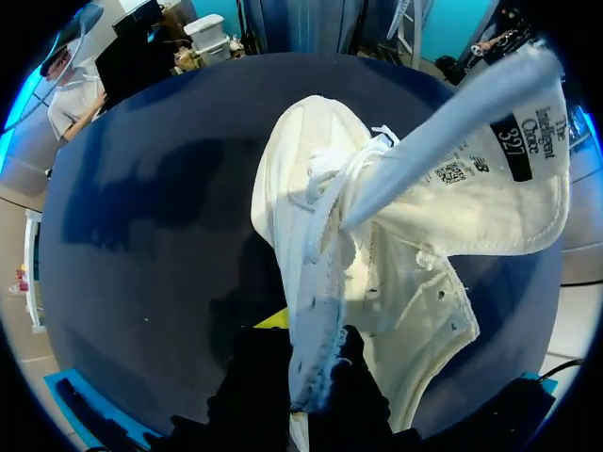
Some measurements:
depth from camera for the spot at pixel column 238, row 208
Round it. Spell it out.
eighteen centimetres
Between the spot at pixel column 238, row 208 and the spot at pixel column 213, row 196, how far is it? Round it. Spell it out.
three centimetres
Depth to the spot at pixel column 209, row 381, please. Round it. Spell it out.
fifteen centimetres
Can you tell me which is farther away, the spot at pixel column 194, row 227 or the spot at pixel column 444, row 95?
the spot at pixel column 444, row 95
